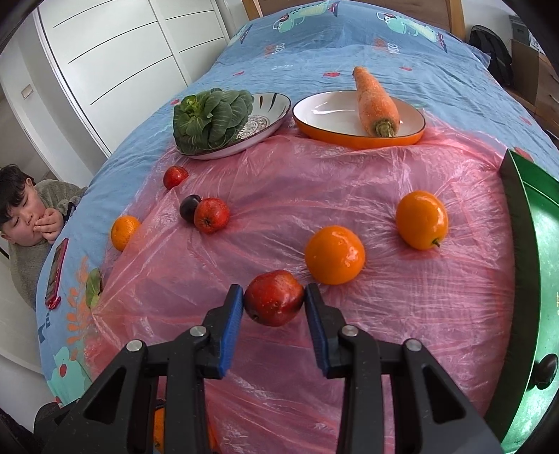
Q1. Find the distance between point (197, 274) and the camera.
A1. roughly 15.9 centimetres

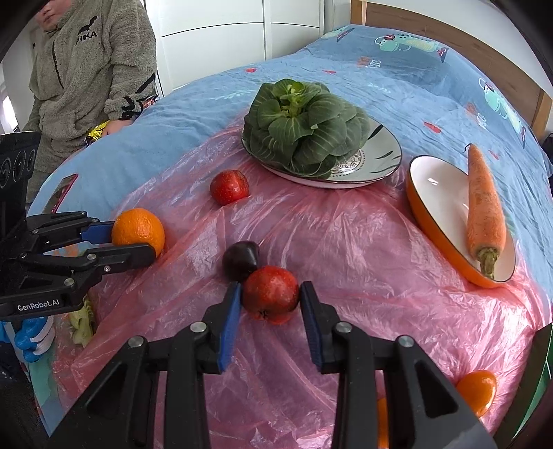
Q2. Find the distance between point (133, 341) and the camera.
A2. roughly 6.2 centimetres

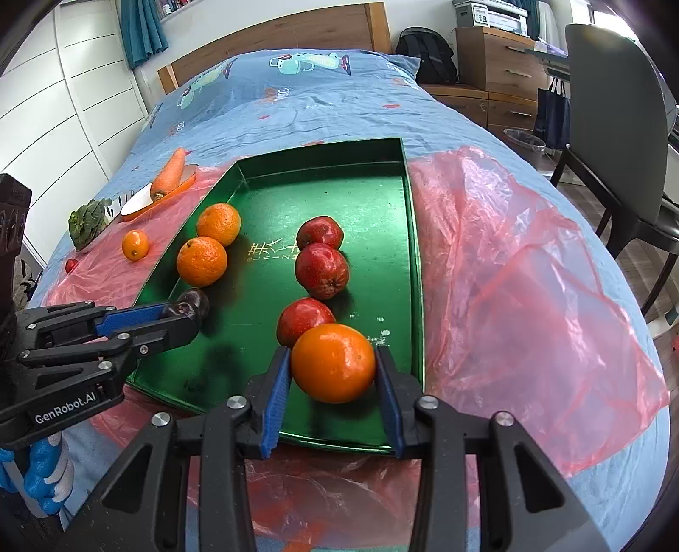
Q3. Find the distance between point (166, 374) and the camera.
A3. roughly 15.8 centimetres

